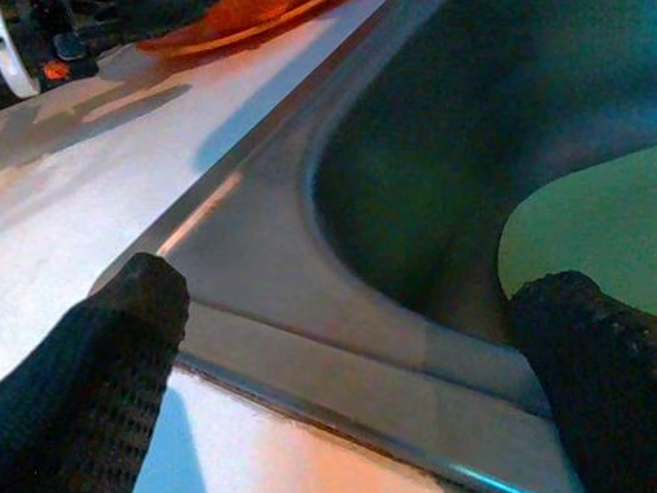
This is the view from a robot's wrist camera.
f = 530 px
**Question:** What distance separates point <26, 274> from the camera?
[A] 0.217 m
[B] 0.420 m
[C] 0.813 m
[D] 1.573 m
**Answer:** A

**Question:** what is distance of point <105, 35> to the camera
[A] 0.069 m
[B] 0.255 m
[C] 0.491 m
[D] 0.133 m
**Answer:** B

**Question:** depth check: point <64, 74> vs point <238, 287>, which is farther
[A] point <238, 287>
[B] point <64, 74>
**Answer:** B

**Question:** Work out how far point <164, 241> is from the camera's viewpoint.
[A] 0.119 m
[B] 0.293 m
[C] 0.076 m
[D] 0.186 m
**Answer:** D

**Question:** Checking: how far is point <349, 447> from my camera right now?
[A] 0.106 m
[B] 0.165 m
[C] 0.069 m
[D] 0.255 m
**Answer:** A

